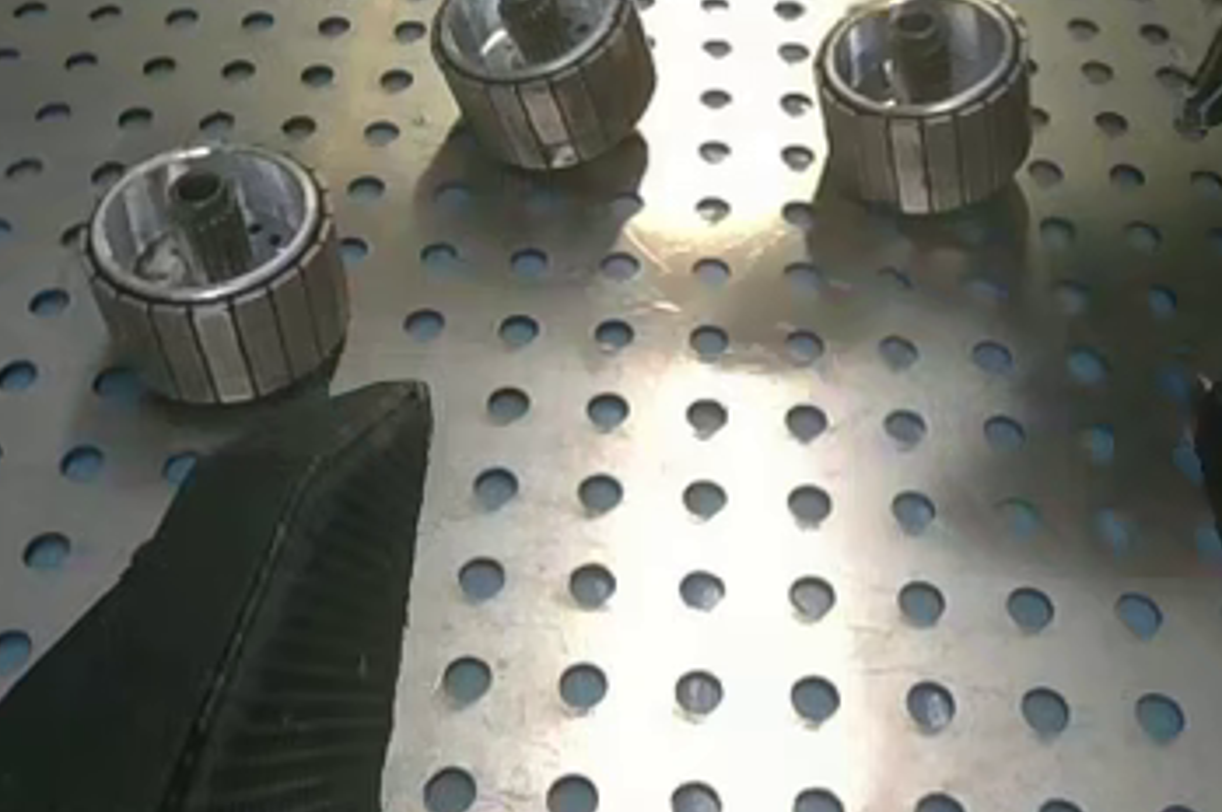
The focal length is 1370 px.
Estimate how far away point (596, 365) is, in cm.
21.2
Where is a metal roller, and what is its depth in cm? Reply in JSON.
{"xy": [211, 246], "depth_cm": 19.5}
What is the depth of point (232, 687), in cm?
6.6
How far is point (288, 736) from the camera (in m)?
0.072
